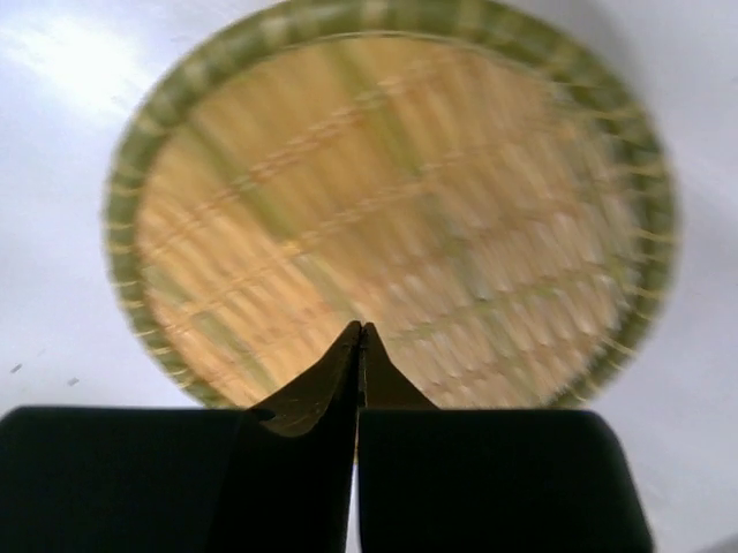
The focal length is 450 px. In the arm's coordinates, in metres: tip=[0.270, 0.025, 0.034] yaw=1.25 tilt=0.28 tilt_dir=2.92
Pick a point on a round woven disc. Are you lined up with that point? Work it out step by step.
Round woven disc: pixel (429, 169)
Going straight down, the gripper lands at: (364, 299)
Gap right in the image: about 0.020 m
Gap up in the image: about 0.047 m
Image right, in the arm's axes = (cos(yaw), sin(yaw)) = (cos(1.25), sin(1.25)) = (0.315, 0.949)
Image up, in the arm's axes = (-sin(yaw), cos(yaw)) = (-0.949, 0.315)
Move = gap right * image right + gap up * image up = 0.020 * (0.315, 0.949) + 0.047 * (-0.949, 0.315) = (-0.038, 0.034) m
New position = tip + move = (0.270, 0.025) + (-0.038, 0.034) = (0.232, 0.059) m
Distance to move = sqrt((-0.038)^2 + 0.034^2) = 0.051 m
Lined up (within 0.02 m)? 0.051 >= 0.02, so no
